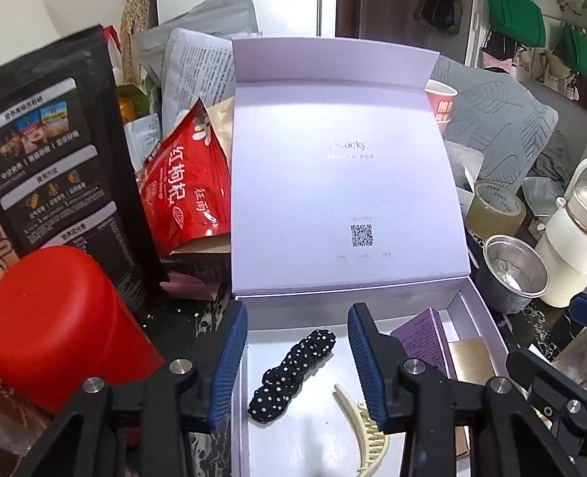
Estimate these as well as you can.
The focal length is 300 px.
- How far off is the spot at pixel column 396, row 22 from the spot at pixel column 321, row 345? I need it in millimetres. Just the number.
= 3047
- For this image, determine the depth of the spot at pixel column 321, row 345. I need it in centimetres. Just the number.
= 24.2
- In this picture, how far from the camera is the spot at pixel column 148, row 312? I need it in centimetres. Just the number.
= 28.1
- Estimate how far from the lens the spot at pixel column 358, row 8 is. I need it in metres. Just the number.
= 2.721
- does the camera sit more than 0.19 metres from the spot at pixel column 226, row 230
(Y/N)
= Y
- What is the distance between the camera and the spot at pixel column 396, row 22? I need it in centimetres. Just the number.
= 219.2
